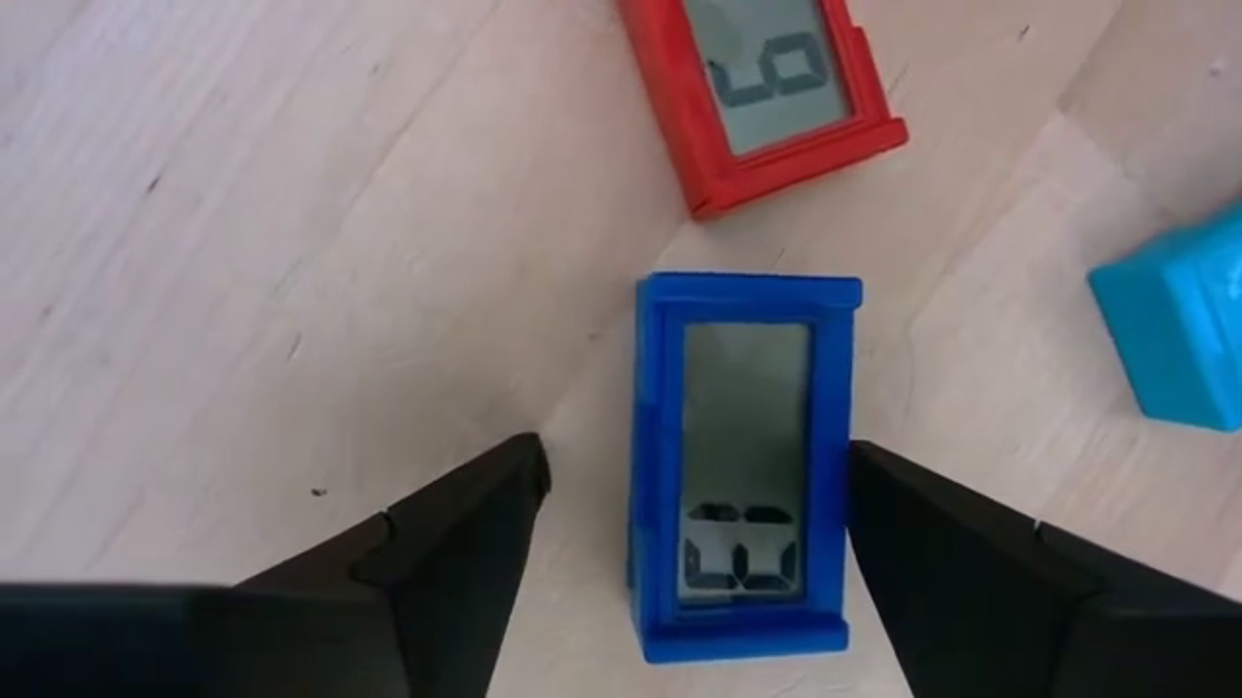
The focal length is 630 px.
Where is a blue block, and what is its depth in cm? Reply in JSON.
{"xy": [1171, 289], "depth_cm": 10.0}
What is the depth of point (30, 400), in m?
0.088
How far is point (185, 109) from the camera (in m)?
0.088
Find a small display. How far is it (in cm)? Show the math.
Location: (761, 37)
Endpoints: (708, 79), (829, 42)
Size in pixels = √((829 − 708)² + (79 − 42)²) = 127 px
Physical size ≈ 1.9 cm
Depth = focal length × physical size ÷ size in pixels = 630 × 1.9 ÷ 127 = 9.4 cm
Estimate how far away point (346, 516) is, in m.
0.097
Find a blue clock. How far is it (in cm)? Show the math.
Location: (744, 359)
Endpoints: (735, 657), (750, 275)
Size in pixels = √((750 − 735)² + (657 − 275)²) = 382 px
Physical size ≈ 5.4 cm
Depth = focal length × physical size ÷ size in pixels = 630 × 5.4 ÷ 382 = 8.9 cm
